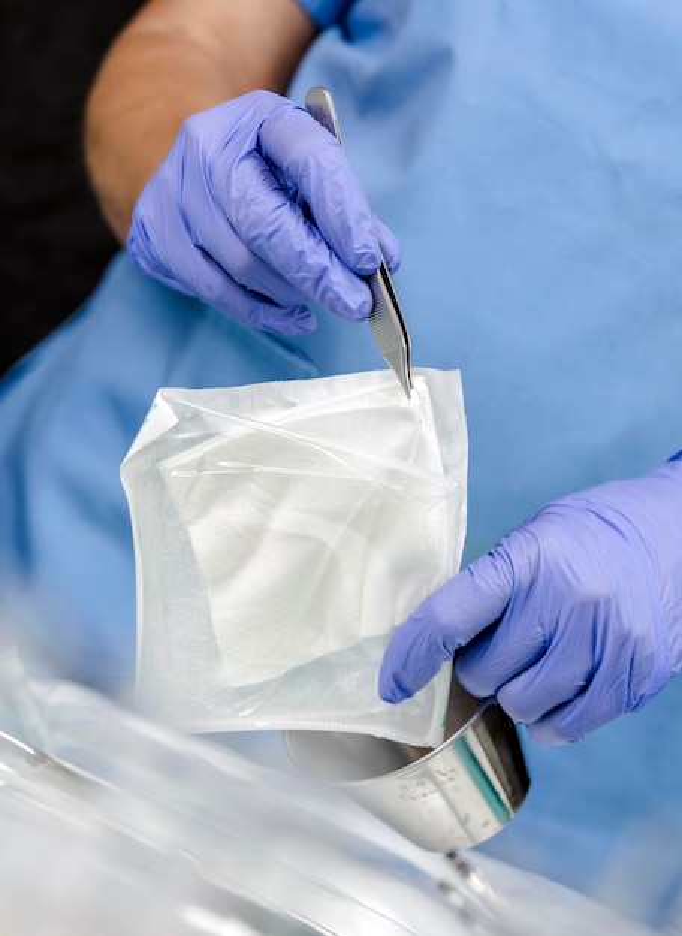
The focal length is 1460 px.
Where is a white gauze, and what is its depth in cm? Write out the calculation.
Location: (313, 527)
Opposite edges: (214, 637), (426, 386)
Apparent span = √((426 − 214)² + (637 − 386)²) = 329 px
True span ≈ 12.6 cm
Depth = focal length × true span / apparent span = 1460 × 12.6 / 329 = 55.9 cm
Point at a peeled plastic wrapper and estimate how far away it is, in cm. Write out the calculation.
Location: (292, 549)
Opposite edges: (214, 728), (370, 373)
Apparent span = √((370 − 214)² + (728 − 373)²) = 388 px
True span ≈ 15.0 cm
Depth = focal length × true span / apparent span = 1460 × 15.0 / 388 = 56.4 cm
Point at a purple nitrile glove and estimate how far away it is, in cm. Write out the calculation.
Location: (259, 217)
Opposite edges: (163, 163), (370, 292)
Apparent span = √((370 − 163)² + (292 − 163)²) = 244 px
True span ≈ 10.5 cm
Depth = focal length × true span / apparent span = 1460 × 10.5 / 244 = 62.8 cm
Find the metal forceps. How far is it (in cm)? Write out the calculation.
Location: (377, 281)
Opposite edges: (317, 87), (407, 395)
Apparent span = √((407 − 317)² + (395 − 87)²) = 321 px
True span ≈ 12.6 cm
Depth = focal length × true span / apparent span = 1460 × 12.6 / 321 = 57.3 cm
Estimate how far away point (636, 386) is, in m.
0.657
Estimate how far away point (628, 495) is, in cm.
58.5
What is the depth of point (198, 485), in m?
0.568
